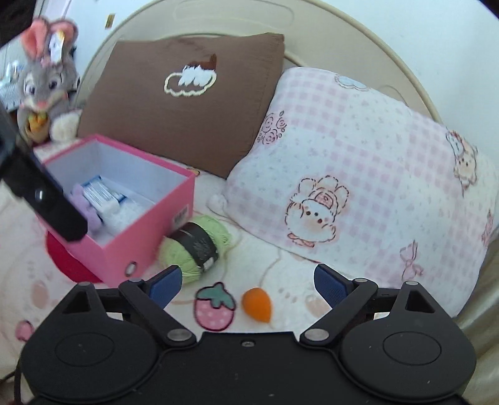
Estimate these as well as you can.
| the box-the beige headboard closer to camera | The box. |
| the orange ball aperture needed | 1.7 inches. |
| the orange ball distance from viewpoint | 11.5 inches. |
